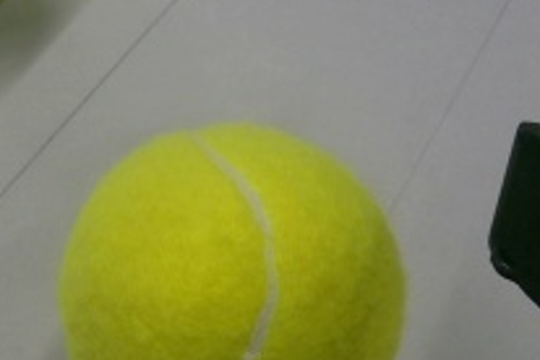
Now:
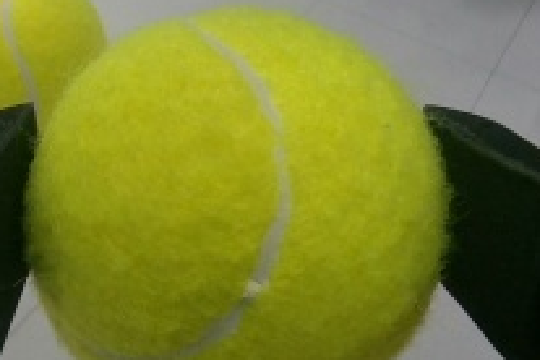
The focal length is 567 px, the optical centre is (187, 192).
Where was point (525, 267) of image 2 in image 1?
on the gripper
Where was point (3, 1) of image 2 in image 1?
out of view
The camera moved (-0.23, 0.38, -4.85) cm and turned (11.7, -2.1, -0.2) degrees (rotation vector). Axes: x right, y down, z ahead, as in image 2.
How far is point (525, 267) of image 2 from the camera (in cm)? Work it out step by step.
Same point in image 1: it moves with the camera, so can't triangulate
Depth by eye ≈ 8.3 cm
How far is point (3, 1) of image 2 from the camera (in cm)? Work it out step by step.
Same point in image 1: out of view, so can't triangulate
Depth by eye ≈ 19.0 cm
